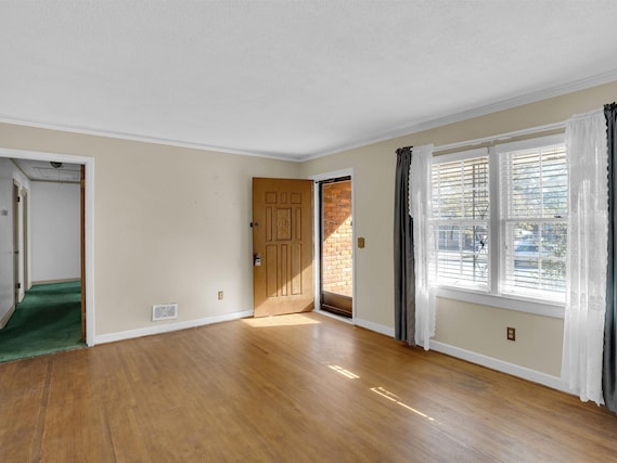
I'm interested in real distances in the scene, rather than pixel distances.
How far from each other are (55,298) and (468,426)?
24.6 feet

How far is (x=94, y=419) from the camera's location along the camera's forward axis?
2.70 m

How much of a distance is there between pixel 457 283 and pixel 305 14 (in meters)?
2.99

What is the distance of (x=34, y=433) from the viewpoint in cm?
254

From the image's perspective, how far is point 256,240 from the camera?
549 cm

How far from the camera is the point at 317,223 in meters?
5.91

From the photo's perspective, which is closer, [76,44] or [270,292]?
[76,44]

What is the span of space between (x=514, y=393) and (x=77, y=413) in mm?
3453

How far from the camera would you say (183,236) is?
4995mm

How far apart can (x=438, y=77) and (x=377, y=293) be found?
2.79 meters

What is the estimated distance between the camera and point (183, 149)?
16.3ft

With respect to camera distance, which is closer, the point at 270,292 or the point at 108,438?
the point at 108,438

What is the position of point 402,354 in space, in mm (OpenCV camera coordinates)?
(1026, 1330, 3920)

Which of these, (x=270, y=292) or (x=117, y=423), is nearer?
(x=117, y=423)

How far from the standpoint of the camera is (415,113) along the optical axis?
371 centimetres

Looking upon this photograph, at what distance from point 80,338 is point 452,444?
4.35m

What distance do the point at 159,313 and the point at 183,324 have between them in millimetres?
362

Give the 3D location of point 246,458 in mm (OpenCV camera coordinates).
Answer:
(-374, 1376, 2217)

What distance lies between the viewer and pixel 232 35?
2.16 m

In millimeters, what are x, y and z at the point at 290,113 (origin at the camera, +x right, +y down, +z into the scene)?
(-183, -1189, 3664)

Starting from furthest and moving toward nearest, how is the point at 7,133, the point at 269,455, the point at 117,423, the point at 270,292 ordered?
the point at 270,292
the point at 7,133
the point at 117,423
the point at 269,455

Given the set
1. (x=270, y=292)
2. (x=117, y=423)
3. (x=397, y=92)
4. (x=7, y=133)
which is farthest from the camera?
(x=270, y=292)

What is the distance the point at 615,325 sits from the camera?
2.58 meters
